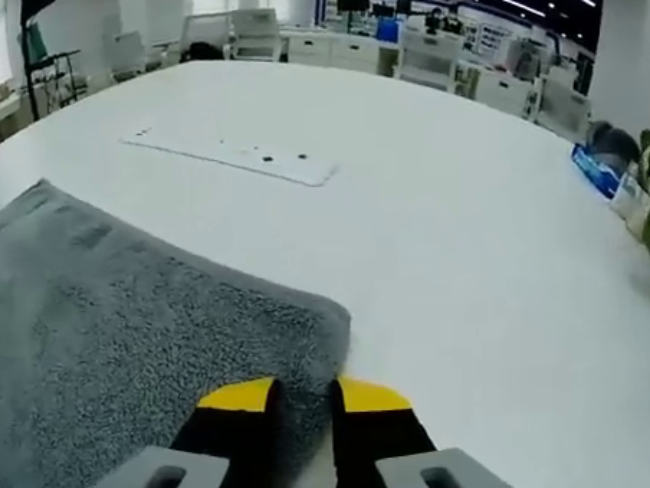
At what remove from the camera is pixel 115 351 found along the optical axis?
11.4 cm

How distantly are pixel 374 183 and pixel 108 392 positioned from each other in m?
0.250

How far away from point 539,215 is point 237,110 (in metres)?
0.416

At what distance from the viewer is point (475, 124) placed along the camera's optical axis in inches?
18.73

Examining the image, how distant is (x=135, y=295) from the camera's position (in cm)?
14.0

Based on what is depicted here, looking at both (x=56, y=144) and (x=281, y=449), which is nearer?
(x=281, y=449)

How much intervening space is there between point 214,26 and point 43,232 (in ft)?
9.354

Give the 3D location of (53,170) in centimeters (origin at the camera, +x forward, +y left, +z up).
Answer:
(25.9, 33.4, 9.4)

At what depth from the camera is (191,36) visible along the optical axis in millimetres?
2109

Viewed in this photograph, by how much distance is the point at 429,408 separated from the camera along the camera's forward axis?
12.3 cm

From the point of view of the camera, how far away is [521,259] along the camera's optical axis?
0.209 metres

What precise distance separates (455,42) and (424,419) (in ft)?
9.149

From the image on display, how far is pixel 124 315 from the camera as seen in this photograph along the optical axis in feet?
0.424

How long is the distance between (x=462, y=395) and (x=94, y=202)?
311mm

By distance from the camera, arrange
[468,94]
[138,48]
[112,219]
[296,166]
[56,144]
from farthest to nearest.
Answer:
[138,48], [468,94], [56,144], [296,166], [112,219]

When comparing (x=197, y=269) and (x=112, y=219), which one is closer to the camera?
(x=197, y=269)

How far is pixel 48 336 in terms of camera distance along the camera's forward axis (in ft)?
0.354

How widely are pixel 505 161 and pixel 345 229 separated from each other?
29.9cm

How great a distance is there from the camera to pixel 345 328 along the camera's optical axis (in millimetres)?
141

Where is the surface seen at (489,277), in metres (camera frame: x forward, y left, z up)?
(0.191, -0.116, -0.023)

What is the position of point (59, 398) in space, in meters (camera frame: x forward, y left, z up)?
(0.087, 0.121, -0.072)

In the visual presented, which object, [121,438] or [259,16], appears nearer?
[121,438]

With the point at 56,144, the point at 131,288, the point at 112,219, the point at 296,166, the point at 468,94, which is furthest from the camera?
the point at 468,94
